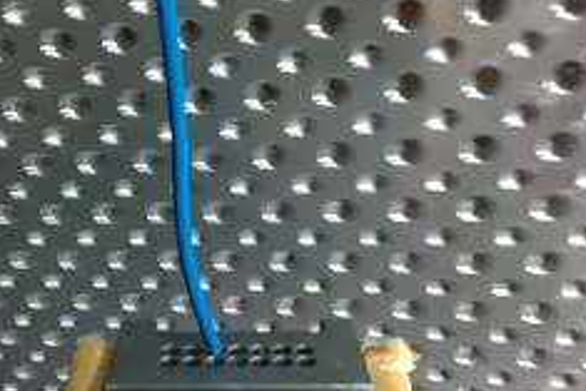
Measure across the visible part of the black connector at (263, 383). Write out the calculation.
Physical span ≈ 4.0 cm
Edges: (105, 383), (370, 383)
Span in pixels = 370 - 105 = 265 px
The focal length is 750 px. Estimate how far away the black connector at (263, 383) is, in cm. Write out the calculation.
Depth = focal length × physical span / span in pixels = 750 × 4.0 / 265 = 11.3 cm
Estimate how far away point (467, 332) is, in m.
0.253
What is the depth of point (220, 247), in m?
0.254
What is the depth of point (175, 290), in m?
0.271
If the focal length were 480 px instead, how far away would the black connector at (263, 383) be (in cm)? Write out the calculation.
Depth = focal length × physical span / span in pixels = 480 × 4.0 / 265 = 7.2 cm
